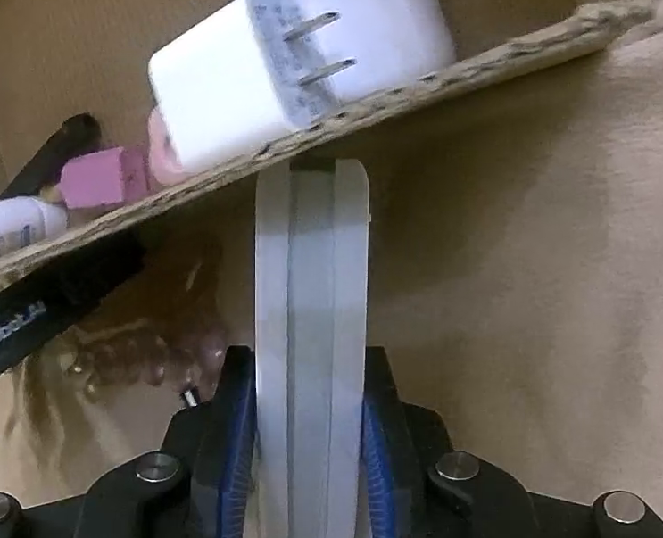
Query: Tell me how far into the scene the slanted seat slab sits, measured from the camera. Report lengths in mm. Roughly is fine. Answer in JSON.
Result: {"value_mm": null}
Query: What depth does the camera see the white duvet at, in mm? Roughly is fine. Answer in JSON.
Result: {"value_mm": null}
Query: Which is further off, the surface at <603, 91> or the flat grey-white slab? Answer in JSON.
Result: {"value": "surface at <603, 91>"}
